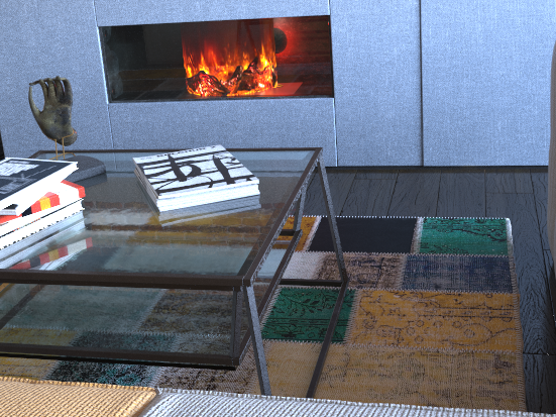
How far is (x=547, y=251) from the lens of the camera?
2.52 meters

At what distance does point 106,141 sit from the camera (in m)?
3.48

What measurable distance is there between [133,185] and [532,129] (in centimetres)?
165

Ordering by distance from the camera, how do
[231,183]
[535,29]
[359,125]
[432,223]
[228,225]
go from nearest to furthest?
[228,225], [231,183], [432,223], [535,29], [359,125]

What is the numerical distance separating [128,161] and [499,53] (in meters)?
1.46

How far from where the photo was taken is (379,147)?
3.27 metres

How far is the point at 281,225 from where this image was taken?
1729 millimetres

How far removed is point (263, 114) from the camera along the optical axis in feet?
10.9

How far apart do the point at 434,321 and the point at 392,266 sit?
339mm

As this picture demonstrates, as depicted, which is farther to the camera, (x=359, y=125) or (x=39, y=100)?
(x=39, y=100)

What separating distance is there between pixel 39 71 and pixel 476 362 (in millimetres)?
2171

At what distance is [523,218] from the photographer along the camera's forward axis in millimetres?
2763

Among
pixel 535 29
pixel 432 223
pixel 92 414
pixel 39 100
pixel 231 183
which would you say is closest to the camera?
pixel 92 414

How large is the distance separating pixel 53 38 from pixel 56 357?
6.35ft

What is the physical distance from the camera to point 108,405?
123cm

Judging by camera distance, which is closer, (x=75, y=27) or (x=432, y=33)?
(x=432, y=33)

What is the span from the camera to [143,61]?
11.0 ft

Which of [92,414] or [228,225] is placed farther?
[228,225]

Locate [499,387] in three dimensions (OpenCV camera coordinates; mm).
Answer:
(457, 368, 1883)

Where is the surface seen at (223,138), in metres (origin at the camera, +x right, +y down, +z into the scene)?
(-0.21, -0.26, 3.38)

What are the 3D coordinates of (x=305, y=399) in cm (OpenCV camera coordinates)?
(4, 26, 124)

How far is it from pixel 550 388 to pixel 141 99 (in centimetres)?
203

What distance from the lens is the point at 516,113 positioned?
3.12 m
